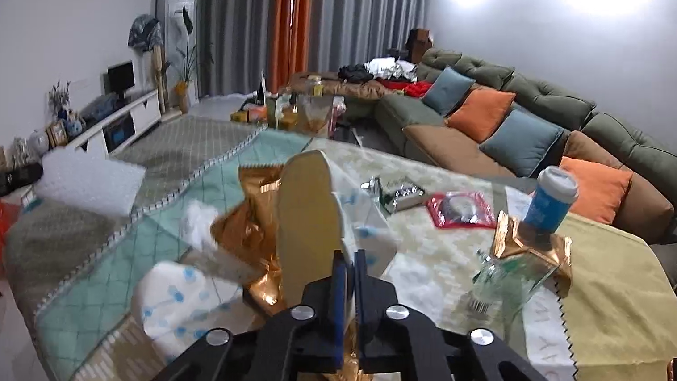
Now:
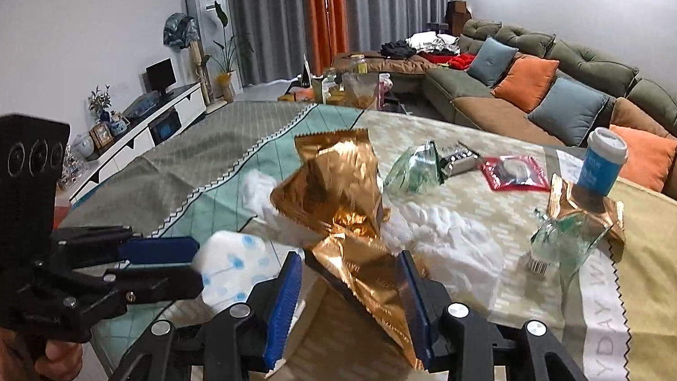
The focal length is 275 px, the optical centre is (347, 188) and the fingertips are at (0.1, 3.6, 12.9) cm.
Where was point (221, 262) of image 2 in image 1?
[162, 293]
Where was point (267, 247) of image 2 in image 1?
[207, 281]
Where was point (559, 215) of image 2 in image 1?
[503, 255]
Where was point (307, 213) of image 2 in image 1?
[246, 248]
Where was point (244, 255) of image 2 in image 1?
[184, 288]
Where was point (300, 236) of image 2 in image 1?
[240, 271]
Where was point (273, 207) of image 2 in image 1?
[212, 241]
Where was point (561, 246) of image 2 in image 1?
[504, 287]
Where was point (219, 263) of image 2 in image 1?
[160, 295]
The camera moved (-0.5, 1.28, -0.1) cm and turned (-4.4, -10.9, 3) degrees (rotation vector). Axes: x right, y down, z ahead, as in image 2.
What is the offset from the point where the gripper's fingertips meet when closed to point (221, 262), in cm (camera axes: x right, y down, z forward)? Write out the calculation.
Same point in image 1: (162, 293)
Lens distortion: too large to triangulate
Depth ≈ 15.0 cm
Right of the camera ≈ -7.6 cm
Down from the camera ≈ 4.5 cm
Offset = (right, down, depth) − fingertips = (-7.6, 4.5, 15.0) − (0.1, 3.6, 12.9) = (-7.7, 0.9, 2.1) cm
Is that point where the fingertips would close? no
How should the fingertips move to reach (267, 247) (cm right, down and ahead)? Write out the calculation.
Same point in image 1: (207, 281)
Lens distortion: too large to triangulate
Depth ≈ 17.8 cm
Right of the camera ≈ -5.4 cm
Down from the camera ≈ 4.0 cm
Offset = (right, down, depth) − fingertips = (-5.4, 4.0, 17.8) − (0.1, 3.6, 12.9) = (-5.5, 0.4, 4.9) cm
Is that point where the fingertips would close? no
